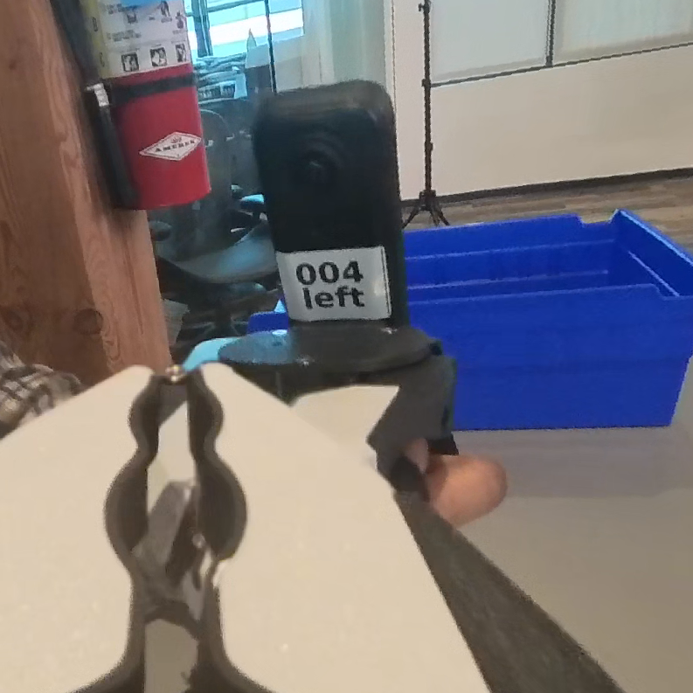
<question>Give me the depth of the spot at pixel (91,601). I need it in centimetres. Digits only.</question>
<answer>7.0</answer>
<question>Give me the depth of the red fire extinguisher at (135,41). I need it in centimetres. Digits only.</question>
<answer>71.2</answer>
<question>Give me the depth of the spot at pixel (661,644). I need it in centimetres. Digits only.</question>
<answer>33.9</answer>
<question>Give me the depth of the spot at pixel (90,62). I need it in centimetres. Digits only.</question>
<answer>71.7</answer>
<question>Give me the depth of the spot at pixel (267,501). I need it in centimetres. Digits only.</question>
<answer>9.1</answer>
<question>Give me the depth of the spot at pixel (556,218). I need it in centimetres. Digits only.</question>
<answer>68.2</answer>
